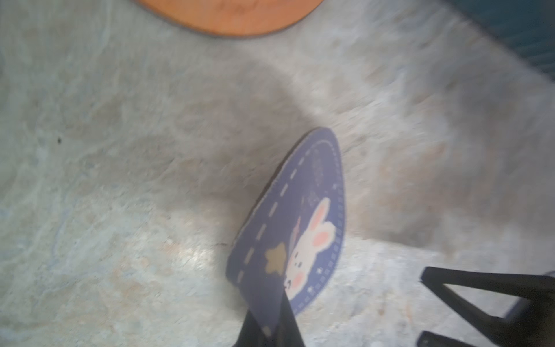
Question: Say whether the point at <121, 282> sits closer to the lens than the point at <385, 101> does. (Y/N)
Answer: Y

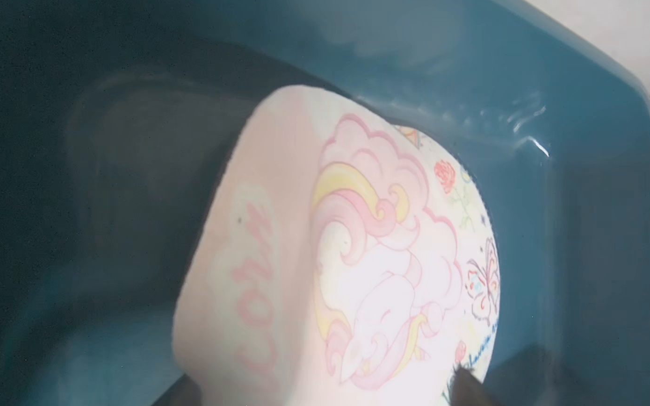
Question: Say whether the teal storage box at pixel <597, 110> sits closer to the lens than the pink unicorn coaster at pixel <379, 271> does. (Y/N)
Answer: N

